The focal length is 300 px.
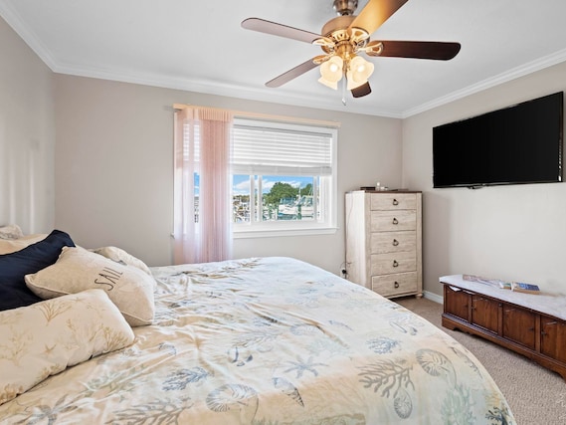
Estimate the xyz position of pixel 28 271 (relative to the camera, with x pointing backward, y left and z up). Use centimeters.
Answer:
(-127, 103, -24)

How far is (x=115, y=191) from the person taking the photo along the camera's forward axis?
3035 millimetres

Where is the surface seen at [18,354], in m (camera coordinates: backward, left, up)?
(-0.89, 0.75, -0.40)

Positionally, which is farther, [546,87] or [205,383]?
[546,87]

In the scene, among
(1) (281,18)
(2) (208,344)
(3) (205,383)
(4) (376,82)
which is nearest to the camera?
(3) (205,383)

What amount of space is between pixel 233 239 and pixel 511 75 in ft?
10.7

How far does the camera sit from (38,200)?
2589 millimetres

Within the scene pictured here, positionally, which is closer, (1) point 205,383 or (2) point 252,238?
(1) point 205,383

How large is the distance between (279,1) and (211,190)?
1.86 metres

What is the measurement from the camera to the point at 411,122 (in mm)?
4113

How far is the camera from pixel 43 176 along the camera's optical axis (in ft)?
8.71

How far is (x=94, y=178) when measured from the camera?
9.76 ft

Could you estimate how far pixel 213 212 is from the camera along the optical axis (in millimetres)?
3221

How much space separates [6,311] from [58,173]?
232cm

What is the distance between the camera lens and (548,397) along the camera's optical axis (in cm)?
189

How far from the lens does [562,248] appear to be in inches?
98.4

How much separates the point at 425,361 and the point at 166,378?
2.77 ft

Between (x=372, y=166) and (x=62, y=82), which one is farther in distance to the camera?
(x=372, y=166)

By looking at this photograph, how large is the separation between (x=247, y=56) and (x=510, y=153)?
262 centimetres

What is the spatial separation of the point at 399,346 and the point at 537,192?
258cm

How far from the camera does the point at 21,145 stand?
90.7 inches

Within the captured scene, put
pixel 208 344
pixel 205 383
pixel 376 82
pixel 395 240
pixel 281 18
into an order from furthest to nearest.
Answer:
1. pixel 395 240
2. pixel 376 82
3. pixel 281 18
4. pixel 208 344
5. pixel 205 383

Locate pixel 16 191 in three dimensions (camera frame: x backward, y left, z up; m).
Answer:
(-2.27, 1.94, 0.15)
